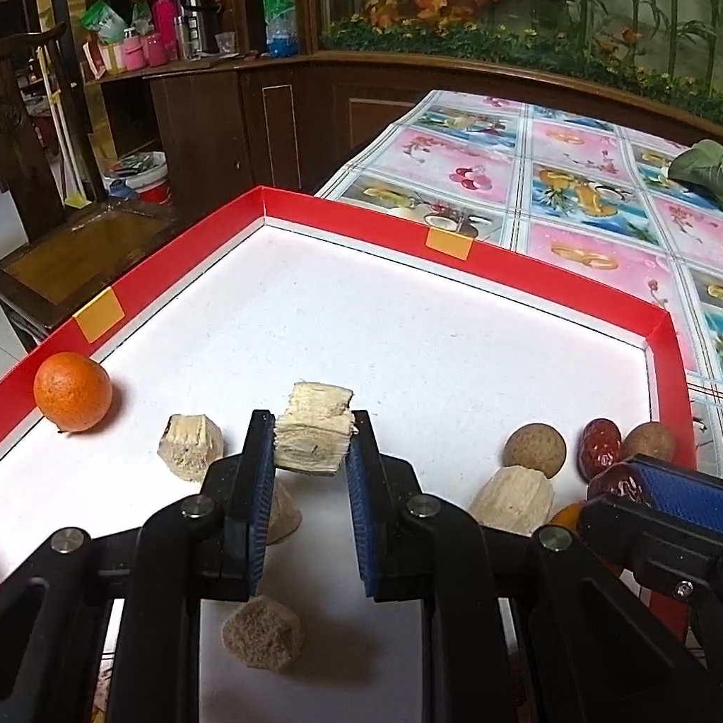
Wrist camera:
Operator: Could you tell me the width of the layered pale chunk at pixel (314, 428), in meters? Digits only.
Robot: 0.019
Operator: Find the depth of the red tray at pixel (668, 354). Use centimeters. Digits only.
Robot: 15.9
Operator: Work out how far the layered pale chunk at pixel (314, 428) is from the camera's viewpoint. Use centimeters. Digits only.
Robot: 10.5
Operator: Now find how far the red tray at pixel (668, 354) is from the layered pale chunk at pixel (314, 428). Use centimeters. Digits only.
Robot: 18.2
